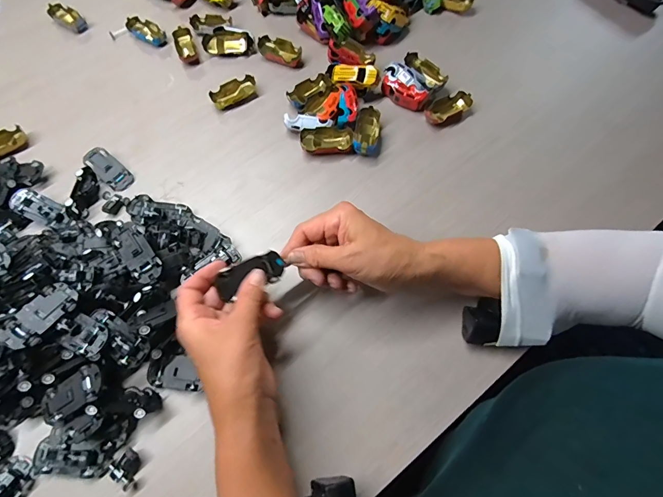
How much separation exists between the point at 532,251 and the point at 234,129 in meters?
0.37

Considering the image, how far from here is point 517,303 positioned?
338 mm

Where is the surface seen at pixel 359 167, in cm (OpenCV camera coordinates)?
(3.3, -10.1, 45.9)

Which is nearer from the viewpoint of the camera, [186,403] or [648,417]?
[648,417]

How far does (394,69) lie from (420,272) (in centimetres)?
29.9

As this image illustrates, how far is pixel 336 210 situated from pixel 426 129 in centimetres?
21.3

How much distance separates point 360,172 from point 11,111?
1.623 feet

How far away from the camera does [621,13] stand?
54.1 centimetres

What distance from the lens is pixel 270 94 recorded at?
0.49 m

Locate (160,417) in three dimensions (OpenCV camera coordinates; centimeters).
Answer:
(-16.1, 15.8, 34.1)

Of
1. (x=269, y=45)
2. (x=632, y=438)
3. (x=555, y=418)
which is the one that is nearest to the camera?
(x=632, y=438)

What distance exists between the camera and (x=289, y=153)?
0.46 meters

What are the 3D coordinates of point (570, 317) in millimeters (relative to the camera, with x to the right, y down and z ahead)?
(216, 62, 355)

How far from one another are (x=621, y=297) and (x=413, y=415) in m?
0.20

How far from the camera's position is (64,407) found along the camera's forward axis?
304 mm

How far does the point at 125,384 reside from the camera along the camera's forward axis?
13.80 inches

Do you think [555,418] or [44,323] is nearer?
[555,418]

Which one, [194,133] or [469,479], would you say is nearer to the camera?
[469,479]

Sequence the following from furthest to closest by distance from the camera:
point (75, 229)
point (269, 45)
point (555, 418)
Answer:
point (269, 45)
point (75, 229)
point (555, 418)

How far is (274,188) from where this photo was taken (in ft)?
1.45

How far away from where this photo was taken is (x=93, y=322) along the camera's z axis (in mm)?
329

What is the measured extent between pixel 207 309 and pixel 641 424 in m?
0.30

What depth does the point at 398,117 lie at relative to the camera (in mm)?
486
